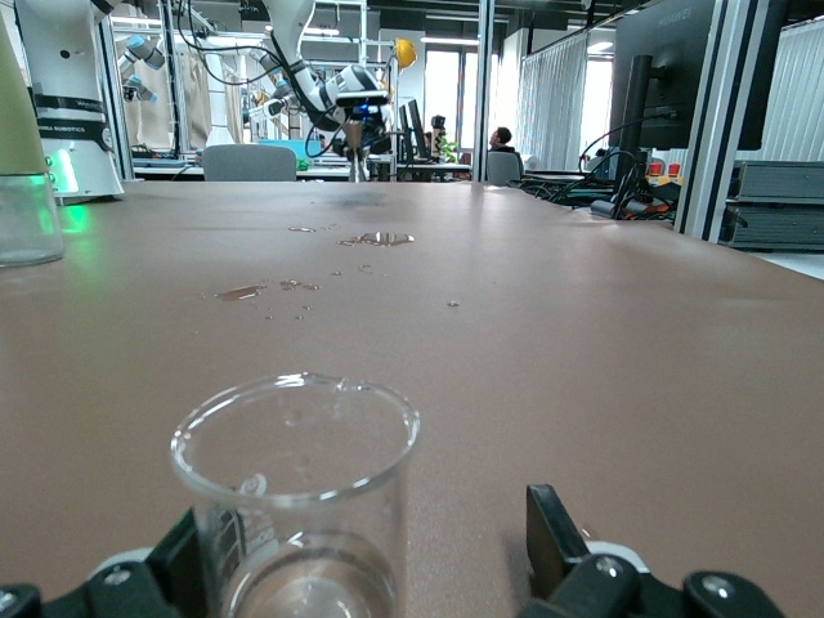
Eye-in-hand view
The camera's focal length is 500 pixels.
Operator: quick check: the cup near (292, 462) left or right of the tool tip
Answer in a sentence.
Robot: Compared with the jaws, the cup near (292, 462) is off to the left.
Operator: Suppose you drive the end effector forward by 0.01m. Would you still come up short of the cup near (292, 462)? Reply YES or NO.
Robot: YES
